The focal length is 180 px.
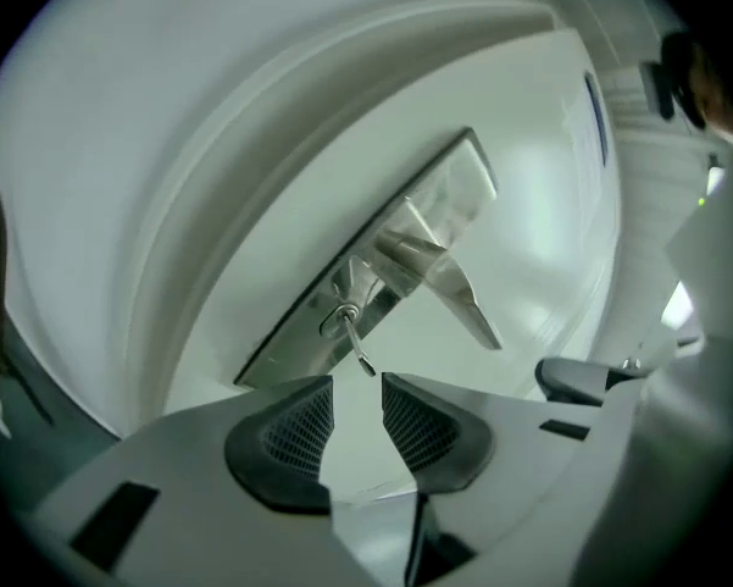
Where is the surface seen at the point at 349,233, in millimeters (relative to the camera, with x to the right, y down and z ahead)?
(-12, -43, 129)

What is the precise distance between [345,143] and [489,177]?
5.39 inches

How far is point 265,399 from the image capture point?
73mm

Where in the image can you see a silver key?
(354, 342)

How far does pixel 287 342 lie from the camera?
5.71 inches

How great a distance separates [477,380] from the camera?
335mm

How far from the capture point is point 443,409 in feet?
0.216

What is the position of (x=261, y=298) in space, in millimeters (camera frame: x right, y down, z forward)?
(-80, 4, 129)

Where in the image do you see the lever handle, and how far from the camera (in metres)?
(449,283), 0.115 metres

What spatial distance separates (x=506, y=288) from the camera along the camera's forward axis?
230mm

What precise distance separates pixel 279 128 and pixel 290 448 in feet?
0.706

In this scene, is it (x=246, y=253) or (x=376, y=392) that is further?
(x=376, y=392)

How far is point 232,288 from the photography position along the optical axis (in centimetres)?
11.9

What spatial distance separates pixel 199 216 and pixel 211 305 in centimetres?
8.1

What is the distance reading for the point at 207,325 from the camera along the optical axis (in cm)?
12.3

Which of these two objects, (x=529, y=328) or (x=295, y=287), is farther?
(x=529, y=328)

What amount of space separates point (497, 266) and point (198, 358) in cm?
34.1

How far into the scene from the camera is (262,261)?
0.389 ft
